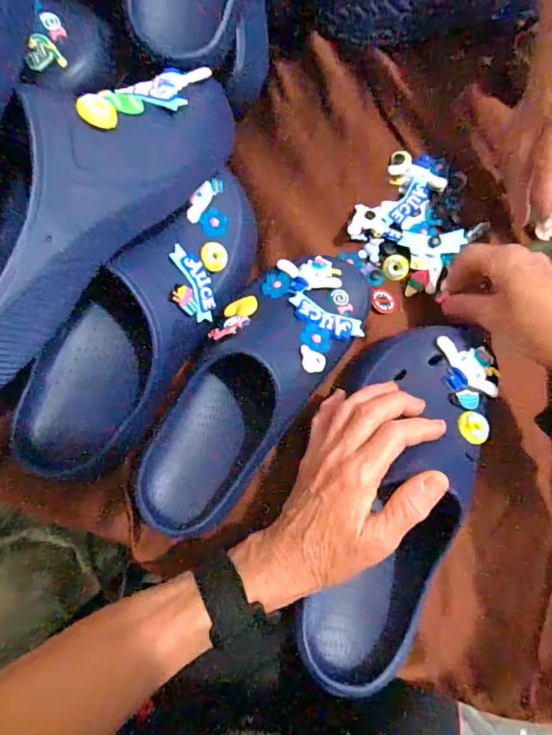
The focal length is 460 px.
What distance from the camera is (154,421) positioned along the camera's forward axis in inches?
14.24

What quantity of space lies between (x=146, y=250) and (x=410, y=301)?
24.5 centimetres

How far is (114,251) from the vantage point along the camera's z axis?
32.3 centimetres

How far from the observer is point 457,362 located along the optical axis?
35.4cm

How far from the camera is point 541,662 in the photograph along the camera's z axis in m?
0.352

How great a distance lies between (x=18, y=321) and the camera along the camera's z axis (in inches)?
10.94

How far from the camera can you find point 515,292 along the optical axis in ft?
1.042

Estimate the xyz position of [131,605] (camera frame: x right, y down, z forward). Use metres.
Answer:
(-0.090, 0.149, 0.286)

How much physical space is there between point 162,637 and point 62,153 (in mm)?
292

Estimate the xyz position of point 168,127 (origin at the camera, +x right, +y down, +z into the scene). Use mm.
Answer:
(-77, -172, 328)

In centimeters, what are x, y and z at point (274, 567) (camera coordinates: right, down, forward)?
(-0.1, 12.7, 29.1)

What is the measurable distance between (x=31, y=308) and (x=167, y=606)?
0.201 m

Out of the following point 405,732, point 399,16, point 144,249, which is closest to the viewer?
point 144,249

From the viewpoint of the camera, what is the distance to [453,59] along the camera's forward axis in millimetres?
482

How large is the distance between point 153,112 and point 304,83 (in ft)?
0.820

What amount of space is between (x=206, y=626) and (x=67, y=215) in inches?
10.44

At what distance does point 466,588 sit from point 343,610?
0.109m

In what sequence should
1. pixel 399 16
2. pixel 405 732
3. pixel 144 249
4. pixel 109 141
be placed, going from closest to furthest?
pixel 109 141 → pixel 144 249 → pixel 405 732 → pixel 399 16

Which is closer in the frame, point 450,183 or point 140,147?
point 140,147

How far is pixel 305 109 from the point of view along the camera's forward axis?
49.1 centimetres

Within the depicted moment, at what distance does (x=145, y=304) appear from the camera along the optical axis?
33.3 cm

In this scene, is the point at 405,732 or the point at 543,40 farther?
the point at 405,732
